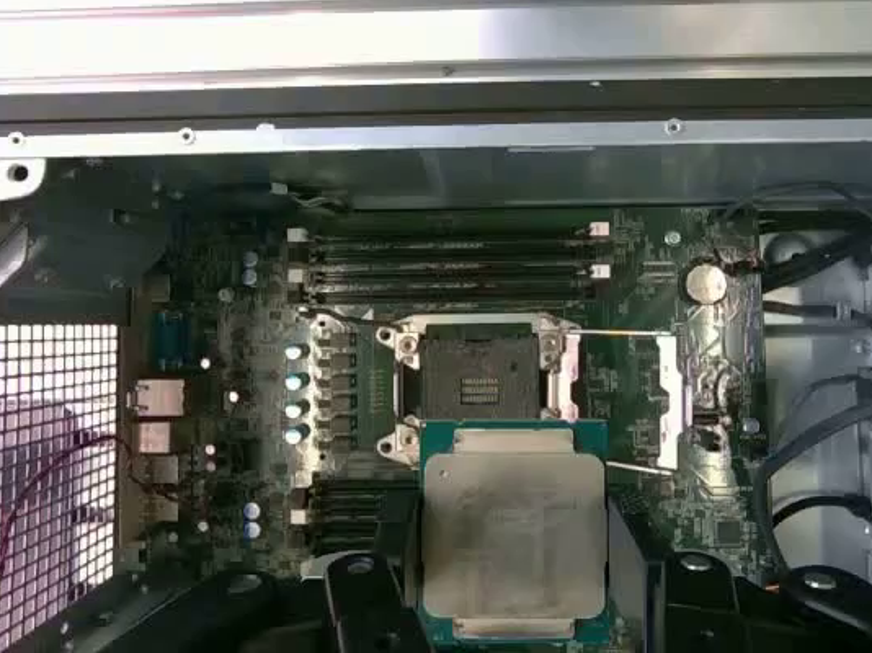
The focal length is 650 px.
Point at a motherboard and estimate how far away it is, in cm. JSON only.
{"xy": [309, 338], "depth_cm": 32.6}
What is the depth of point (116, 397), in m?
0.290
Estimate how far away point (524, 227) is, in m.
0.327
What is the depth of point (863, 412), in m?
0.256
